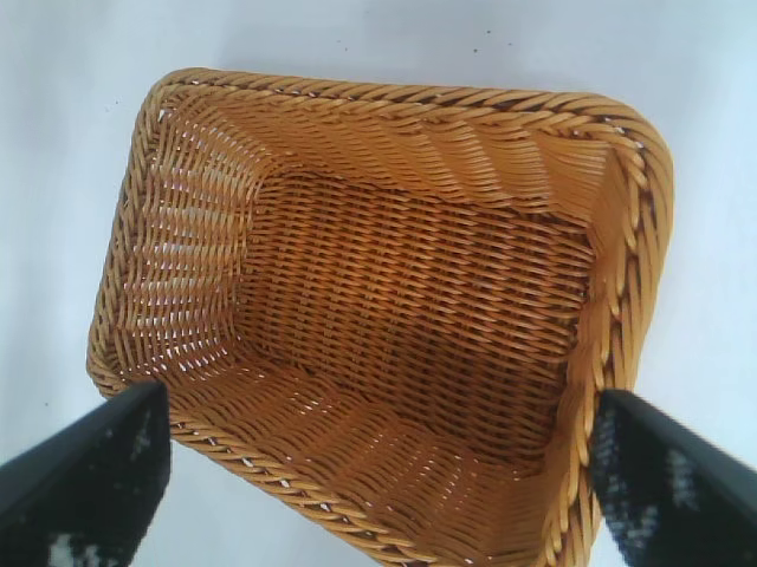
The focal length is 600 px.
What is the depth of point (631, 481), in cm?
10.7
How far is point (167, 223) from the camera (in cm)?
35.6
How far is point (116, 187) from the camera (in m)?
0.485
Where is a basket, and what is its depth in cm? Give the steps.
Pixel: (402, 93)
Opposite edges: (326, 528), (423, 86)
Size in the image = sqrt((423 - 326)^2 + (528 - 86)^2) = 453 px
True size ≈ 18.2 cm
Depth = focal length * true size / size in the image = 600 * 18.2 / 453 = 24.1 cm
